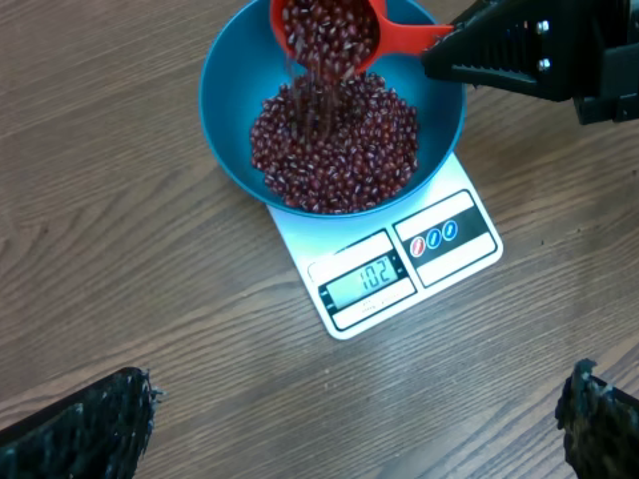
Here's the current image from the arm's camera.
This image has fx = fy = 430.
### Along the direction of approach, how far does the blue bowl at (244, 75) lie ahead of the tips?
10.2in.

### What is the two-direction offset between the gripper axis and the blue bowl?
Left by 3.3in, then up by 1.7in.

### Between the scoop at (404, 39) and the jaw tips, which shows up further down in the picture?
The jaw tips.

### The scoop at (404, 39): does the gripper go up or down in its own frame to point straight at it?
Up.

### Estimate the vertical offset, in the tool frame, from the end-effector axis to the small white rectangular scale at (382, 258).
Down by 3.4in.

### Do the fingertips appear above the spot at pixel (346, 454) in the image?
Yes.

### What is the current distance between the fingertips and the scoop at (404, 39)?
8.0in.

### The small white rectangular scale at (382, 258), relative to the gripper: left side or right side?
Right.

